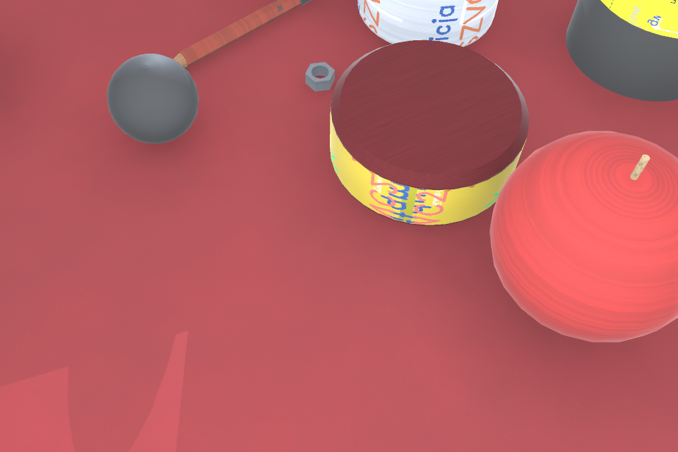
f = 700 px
Q1. depth of the spot at pixel (x=282, y=357)
Give it in inches.
A1. 11 in

Q2. So how far away from us is the nut @ (x=320, y=70) in this picture in inches?
A2. 14 in

Q3. What distance separates the ball @ (x=152, y=98) from the camera in inches?
A3. 12 in

Q4. How far off is the spot at pixel (x=389, y=155) from whoever took this picture in inches?
A4. 11 in

Q5. Compute the norm of the vector from the ball @ (x=152, y=98) to the can @ (x=426, y=131). Give it in inches.
A5. 5 in

Q6. camera to the spot at pixel (x=10, y=210) distance pls
Give it in inches.
A6. 12 in

